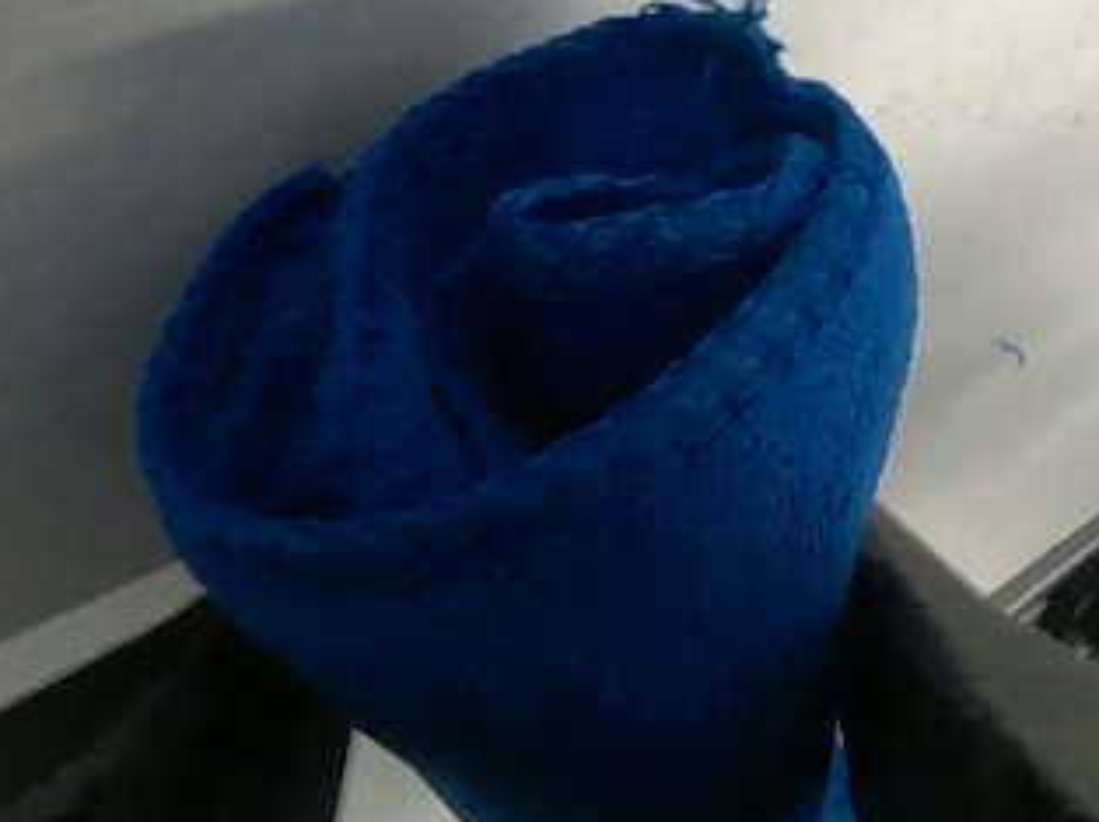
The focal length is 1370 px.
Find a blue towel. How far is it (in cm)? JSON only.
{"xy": [519, 404], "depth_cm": 10.6}
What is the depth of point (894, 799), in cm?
11.2
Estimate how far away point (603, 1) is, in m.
0.136
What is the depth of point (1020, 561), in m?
0.417
